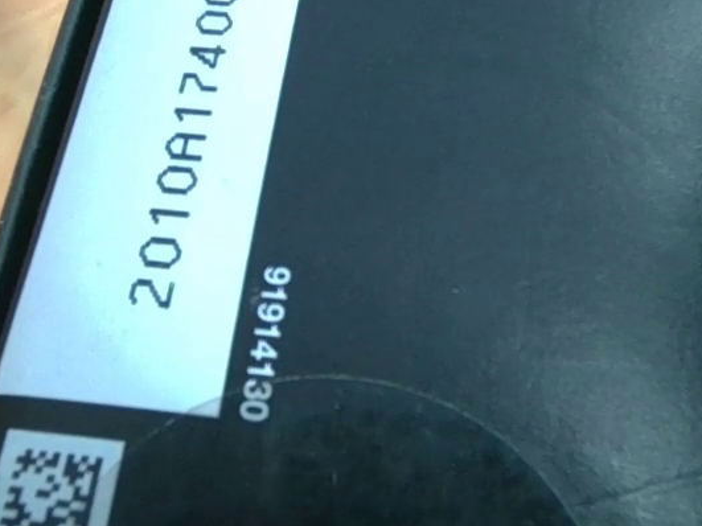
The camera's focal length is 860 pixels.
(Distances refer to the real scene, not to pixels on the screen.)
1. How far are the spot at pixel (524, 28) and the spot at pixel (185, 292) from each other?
~4.2 centimeters
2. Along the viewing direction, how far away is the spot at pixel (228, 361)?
~7.0 centimeters
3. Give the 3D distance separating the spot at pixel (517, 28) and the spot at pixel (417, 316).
~3.3 centimeters
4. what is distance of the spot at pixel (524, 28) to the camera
~8.4 centimeters
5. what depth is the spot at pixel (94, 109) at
~8.1 centimeters
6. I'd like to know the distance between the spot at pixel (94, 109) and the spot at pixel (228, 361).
~2.9 centimeters
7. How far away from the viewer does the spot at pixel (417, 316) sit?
~7.2 centimeters
